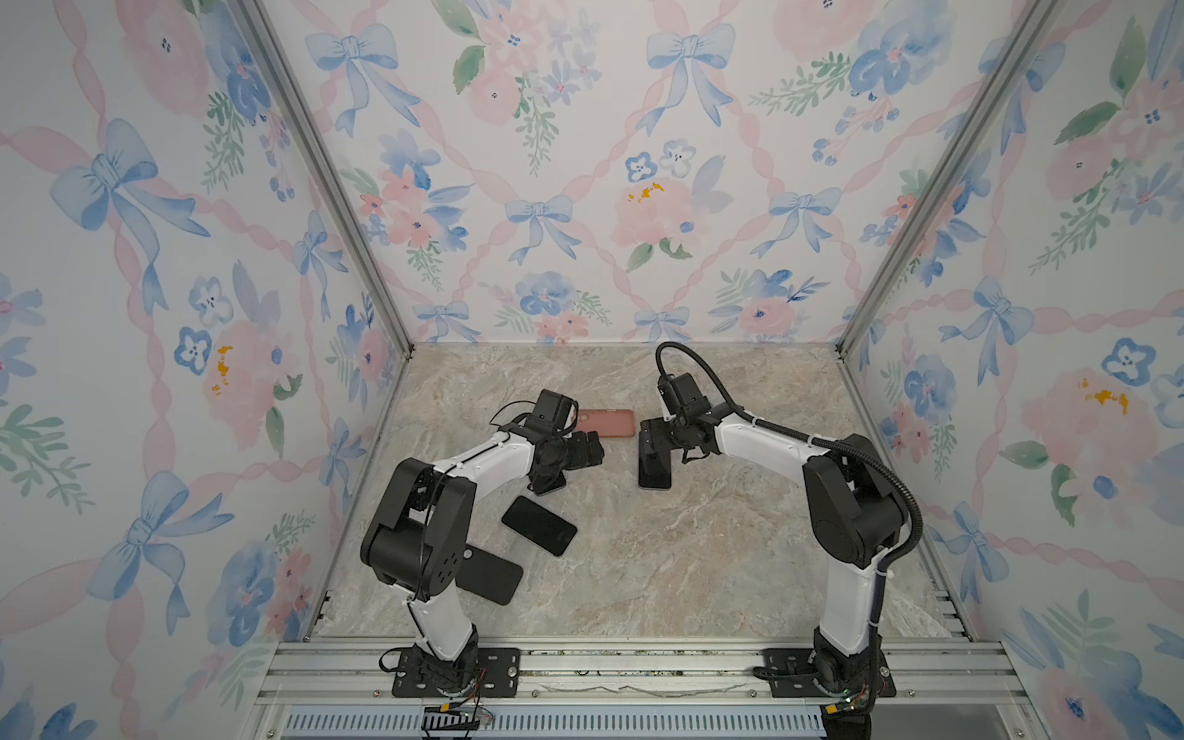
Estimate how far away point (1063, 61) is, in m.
0.689
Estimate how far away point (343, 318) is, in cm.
99.6
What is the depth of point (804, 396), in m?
1.131
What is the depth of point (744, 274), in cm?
110.8
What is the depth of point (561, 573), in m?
0.862
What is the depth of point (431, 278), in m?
1.108
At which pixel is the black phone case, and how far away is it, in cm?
(496, 579), 86.1 cm
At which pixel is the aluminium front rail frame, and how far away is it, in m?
(667, 681), 0.759 m
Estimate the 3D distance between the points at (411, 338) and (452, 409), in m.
0.280
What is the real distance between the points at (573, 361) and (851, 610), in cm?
81.2
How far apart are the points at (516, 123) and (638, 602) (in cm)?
90.4
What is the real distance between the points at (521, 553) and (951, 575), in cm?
84.9
